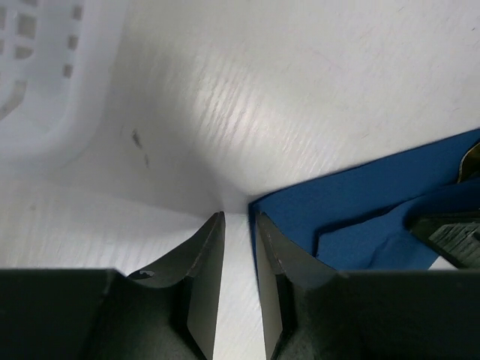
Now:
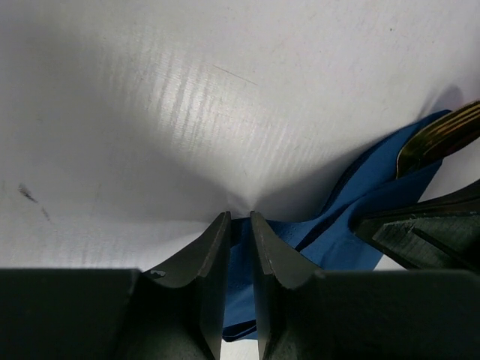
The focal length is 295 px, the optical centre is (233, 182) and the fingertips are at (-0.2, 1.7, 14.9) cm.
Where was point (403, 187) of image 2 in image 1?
[466, 192]
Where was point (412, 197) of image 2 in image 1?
[476, 202]
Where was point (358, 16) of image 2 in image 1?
[443, 12]
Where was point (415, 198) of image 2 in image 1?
[476, 204]
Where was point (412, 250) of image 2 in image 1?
[471, 254]
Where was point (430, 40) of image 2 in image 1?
out of view
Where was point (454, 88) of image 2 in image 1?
out of view
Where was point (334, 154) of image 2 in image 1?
[400, 147]
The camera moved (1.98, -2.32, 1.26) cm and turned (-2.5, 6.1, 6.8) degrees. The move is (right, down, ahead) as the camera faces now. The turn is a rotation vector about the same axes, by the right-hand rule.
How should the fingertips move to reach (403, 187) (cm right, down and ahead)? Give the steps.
In image 1: (466, 192)
Lens distortion: small
Corrected for the turn = (466, 192) rotated by (2.5, -6.1, -6.8) degrees = (418, 155)
Parallax in y = 155 - 187 = -32 px
Pixels from centre = 155 - 182 = -27 px
Depth = (focal length * move down - pixels from centre * move ahead) / parallax = (295 * (-2.32) - (-27) * 1.26) / (-32) = (-684.4 - (-34.02)) / (-32) = -650.38 / (-32) = 20.3 cm
Right of the camera ~ 12.0 cm
Down from the camera ~ 0.4 cm
Offset = (right, down, depth) - fingertips = (12.0, 0.4, 20.3) - (-0.2, 1.7, 14.9) = (12.2, -1.3, 5.4) cm
Is that point where the fingertips would close? no
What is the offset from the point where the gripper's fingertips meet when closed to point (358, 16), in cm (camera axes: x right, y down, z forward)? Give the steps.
In image 1: (443, 12)
Lens distortion: small
Corrected for the turn = (443, 12) rotated by (2.5, -6.1, -6.8) degrees = (383, -15)
Parallax in y = -15 - 16 = -31 px
Pixels from centre = -15 - 182 = -197 px
Depth = (focal length * move down - pixels from centre * move ahead) / parallax = (295 * (-2.32) - (-197) * 1.26) / (-31) = (-684.4 - (-248.22)) / (-31) = -436.18 / (-31) = 14.1 cm
Right of the camera ~ 6.1 cm
Down from the camera ~ -8.1 cm
Offset = (right, down, depth) - fingertips = (6.1, -8.1, 14.1) - (-0.2, 1.7, 14.9) = (6.3, -9.8, -0.8) cm
Is that point where the fingertips would close? no
